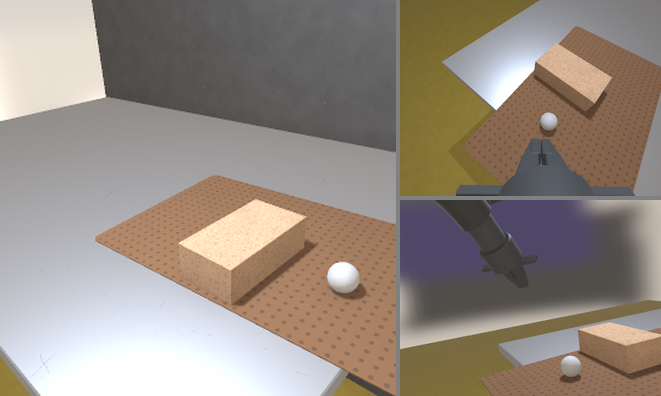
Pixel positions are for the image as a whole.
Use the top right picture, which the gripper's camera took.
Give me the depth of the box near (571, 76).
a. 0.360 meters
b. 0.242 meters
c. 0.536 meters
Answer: a. 0.360 meters
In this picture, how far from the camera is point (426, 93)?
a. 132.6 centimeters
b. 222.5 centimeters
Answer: a. 132.6 centimeters
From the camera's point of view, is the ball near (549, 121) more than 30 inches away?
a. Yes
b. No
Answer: b. No
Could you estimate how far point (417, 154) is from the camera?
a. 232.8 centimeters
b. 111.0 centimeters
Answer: b. 111.0 centimeters
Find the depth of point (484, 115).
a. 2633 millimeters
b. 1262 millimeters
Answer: b. 1262 millimeters
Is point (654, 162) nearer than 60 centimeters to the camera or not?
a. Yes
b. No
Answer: a. Yes
